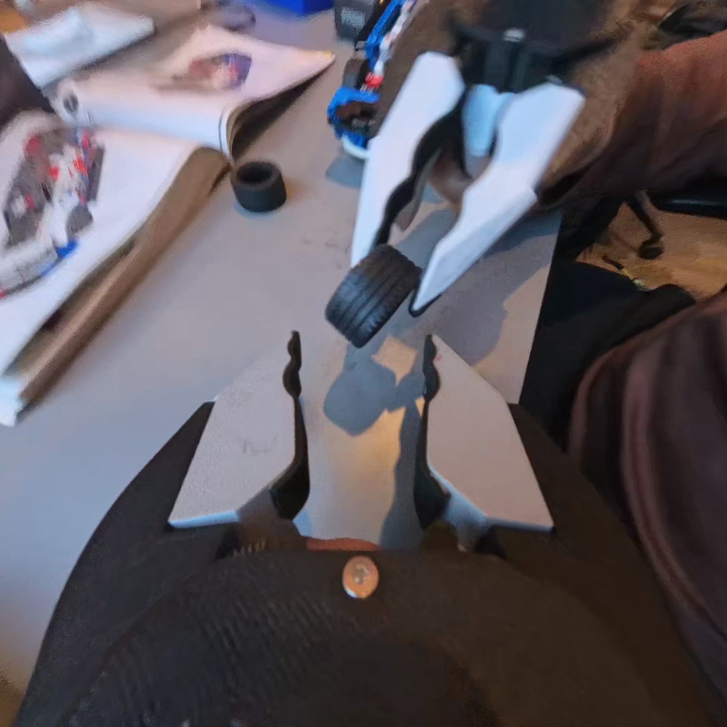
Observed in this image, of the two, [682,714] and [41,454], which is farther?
[41,454]

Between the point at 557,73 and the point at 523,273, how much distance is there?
0.126 m

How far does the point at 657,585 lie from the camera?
0.172 meters

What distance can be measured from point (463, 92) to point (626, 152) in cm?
17.6

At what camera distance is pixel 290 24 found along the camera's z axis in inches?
17.92

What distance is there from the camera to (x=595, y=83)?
0.115 metres

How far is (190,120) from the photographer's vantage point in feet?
0.917

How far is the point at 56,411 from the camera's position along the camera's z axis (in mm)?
185

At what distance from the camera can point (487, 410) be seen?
3.47 inches

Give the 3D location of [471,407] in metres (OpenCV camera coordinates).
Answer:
(0.032, 0.013, 0.089)

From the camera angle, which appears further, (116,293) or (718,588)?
(116,293)

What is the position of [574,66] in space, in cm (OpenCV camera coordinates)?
(8.2, -11.5, 11.8)

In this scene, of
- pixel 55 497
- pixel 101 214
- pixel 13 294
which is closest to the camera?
pixel 55 497

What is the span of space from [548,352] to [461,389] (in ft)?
0.860

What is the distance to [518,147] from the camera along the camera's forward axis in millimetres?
120

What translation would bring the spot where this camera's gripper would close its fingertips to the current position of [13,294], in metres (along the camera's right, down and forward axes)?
(-0.239, -0.033, 0.057)

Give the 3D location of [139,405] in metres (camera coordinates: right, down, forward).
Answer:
(-0.137, 0.026, 0.186)

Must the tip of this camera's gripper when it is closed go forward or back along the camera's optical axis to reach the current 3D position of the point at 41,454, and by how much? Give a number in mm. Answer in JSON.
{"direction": "forward", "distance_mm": 21}

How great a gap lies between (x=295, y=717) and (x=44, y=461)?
0.217m

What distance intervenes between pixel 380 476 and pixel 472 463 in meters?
0.102

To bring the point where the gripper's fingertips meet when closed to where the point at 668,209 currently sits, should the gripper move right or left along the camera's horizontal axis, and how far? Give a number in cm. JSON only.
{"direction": "right", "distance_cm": 27.8}

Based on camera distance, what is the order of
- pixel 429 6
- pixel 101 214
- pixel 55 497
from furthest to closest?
1. pixel 101 214
2. pixel 55 497
3. pixel 429 6

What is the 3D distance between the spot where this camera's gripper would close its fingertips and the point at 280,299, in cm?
9.8

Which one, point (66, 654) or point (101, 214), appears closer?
point (66, 654)

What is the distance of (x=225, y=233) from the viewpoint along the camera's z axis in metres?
0.254

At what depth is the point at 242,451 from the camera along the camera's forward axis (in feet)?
0.248

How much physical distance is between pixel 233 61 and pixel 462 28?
1.370ft
